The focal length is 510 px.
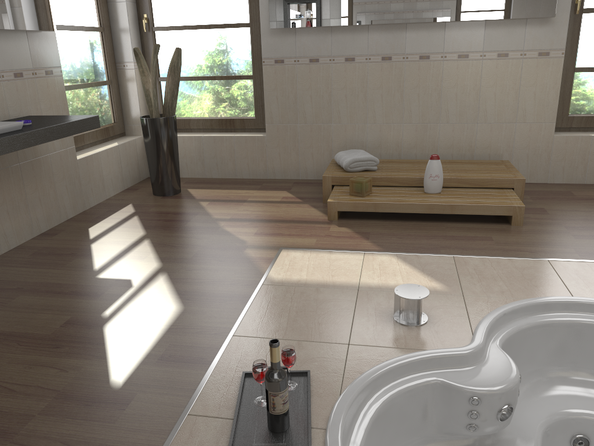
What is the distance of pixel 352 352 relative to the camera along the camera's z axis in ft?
6.66

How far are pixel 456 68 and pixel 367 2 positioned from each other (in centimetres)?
89

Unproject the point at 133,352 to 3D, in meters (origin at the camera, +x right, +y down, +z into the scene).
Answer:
(-0.66, 0.52, 2.08)

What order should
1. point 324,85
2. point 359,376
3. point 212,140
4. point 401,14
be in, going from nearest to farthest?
point 359,376, point 401,14, point 324,85, point 212,140

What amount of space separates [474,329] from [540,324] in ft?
1.24

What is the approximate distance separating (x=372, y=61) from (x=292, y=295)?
2531mm

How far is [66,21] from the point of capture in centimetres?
400

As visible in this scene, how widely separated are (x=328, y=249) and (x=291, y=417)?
1.48 metres

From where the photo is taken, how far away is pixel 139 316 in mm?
2367

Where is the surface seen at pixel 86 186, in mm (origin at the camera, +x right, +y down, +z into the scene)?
(-1639, -286, 4000)

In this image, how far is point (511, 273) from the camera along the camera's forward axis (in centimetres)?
267

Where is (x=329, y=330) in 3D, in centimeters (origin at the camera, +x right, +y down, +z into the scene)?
(14, 46, 220)

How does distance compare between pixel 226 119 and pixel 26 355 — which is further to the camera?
pixel 226 119

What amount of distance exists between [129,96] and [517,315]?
388 centimetres

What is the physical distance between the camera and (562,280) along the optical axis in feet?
8.46

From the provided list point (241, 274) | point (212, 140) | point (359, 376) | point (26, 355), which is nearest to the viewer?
point (359, 376)

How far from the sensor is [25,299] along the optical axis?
101 inches

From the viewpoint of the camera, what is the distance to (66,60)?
4014 millimetres

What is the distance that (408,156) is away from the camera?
4.47 m

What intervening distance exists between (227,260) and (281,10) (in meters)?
2.33

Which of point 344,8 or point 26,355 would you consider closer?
point 26,355

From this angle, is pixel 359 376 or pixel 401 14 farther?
pixel 401 14

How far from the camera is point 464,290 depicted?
2.51 m
